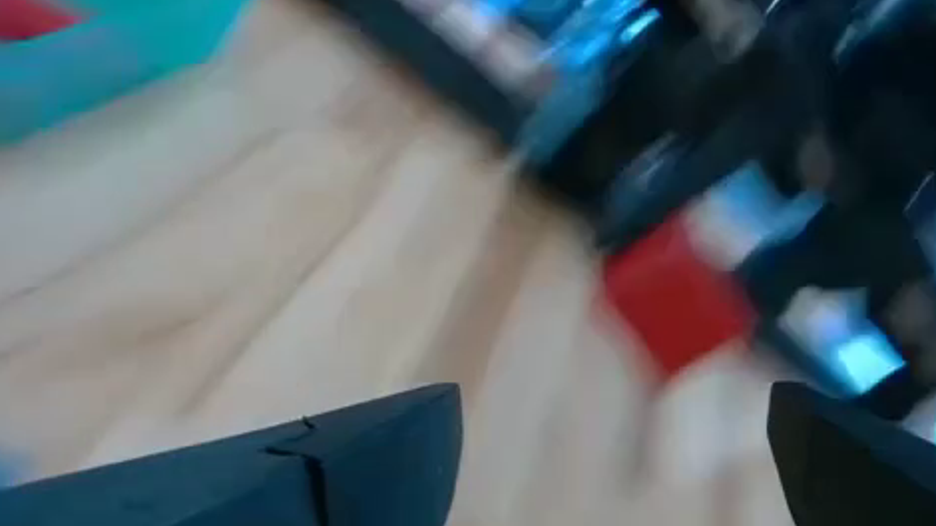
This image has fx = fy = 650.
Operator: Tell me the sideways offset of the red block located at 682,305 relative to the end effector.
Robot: Should be 2.2 centimeters to the right.
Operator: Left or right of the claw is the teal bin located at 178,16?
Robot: Left, no doubt.
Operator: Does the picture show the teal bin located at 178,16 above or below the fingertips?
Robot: In the picture, the teal bin located at 178,16 is above the fingertips.
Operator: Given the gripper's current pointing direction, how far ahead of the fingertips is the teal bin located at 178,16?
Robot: That'd be 24.8 centimeters.
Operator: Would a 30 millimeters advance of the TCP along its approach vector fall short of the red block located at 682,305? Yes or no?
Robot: Yes.
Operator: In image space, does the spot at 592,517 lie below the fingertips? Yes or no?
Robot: Yes.
